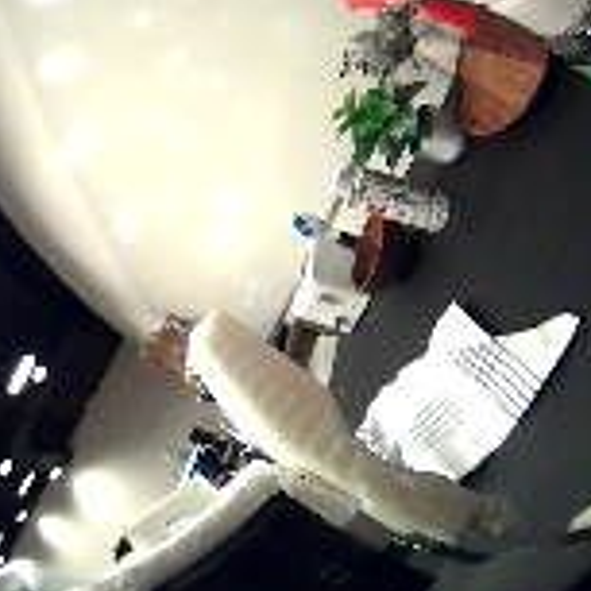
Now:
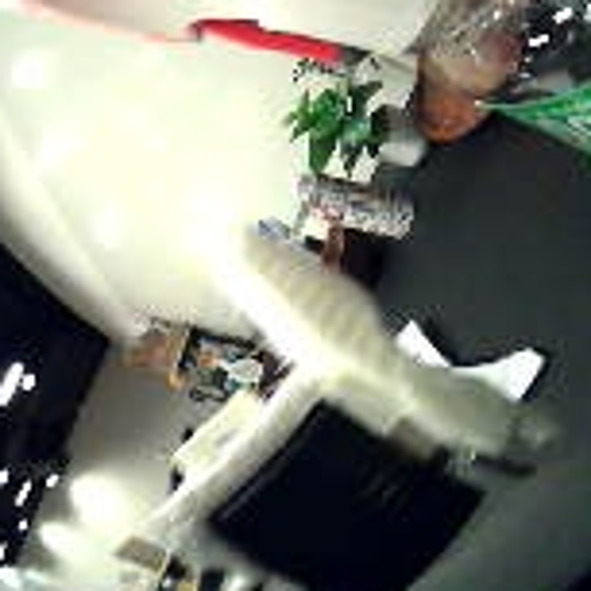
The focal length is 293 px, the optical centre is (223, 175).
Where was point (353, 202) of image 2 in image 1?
[395, 195]
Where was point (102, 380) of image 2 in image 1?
[112, 376]
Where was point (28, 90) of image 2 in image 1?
[64, 84]
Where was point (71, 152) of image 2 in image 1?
[103, 146]
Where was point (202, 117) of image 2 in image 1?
[240, 115]
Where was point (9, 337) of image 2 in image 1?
[24, 330]
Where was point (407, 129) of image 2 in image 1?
[447, 127]
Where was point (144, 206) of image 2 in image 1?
[174, 202]
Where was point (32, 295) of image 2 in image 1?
[49, 289]
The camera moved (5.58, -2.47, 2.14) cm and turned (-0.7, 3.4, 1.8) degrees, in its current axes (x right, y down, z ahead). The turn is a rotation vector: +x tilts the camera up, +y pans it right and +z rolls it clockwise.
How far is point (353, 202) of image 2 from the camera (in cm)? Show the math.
Same point in image 1: (395, 195)
Lens distortion: too large to triangulate
Depth by eye ≈ 45.3 cm
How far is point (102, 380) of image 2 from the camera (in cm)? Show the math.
Same point in image 1: (112, 376)
Lens distortion: too large to triangulate
Depth by eye ≈ 531.1 cm
